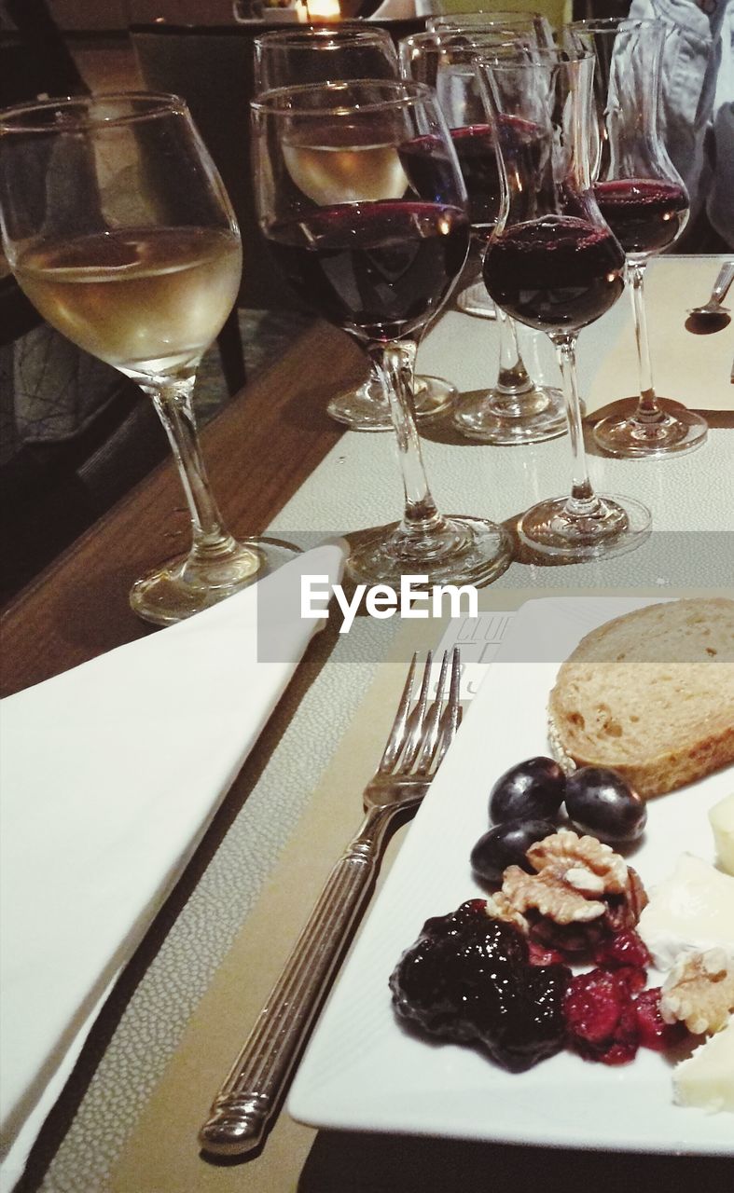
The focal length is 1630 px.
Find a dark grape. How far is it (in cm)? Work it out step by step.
Position in the image: (507, 847)
Opposite edges: (473, 869), (550, 821)
Apparent span = √((550 − 473)² + (869 − 821)²) = 91 px
Physical span ≈ 2.4 cm
Distance = focal length × physical span ÷ apparent span = 1630 × 2.4 ÷ 91 = 43.0 cm
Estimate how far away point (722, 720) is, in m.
0.458
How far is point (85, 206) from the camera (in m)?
0.595
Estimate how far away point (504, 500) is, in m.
0.680
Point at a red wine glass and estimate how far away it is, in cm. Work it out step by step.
Position in the image: (558, 268)
Opposite edges: (533, 58), (586, 555)
Apparent span = √((586 − 533)² + (555 − 58)²) = 500 px
Physical span ≈ 17.9 cm
Distance = focal length × physical span ÷ apparent span = 1630 × 17.9 ÷ 500 = 58.4 cm
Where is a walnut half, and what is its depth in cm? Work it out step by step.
Position in the image: (573, 890)
Opposite edges: (503, 885), (643, 895)
Apparent span = √((643 − 503)² + (895 − 885)²) = 140 px
Physical span ≈ 3.5 cm
Distance = focal length × physical span ÷ apparent span = 1630 × 3.5 ÷ 140 = 40.8 cm
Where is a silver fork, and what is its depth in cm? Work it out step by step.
Position in the image: (332, 919)
Opposite edges: (221, 1155), (457, 651)
Apparent span = √((457 − 221)² + (1155 − 651)²) = 557 px
Physical span ≈ 14.4 cm
Distance = focal length × physical span ÷ apparent span = 1630 × 14.4 ÷ 557 = 42.1 cm
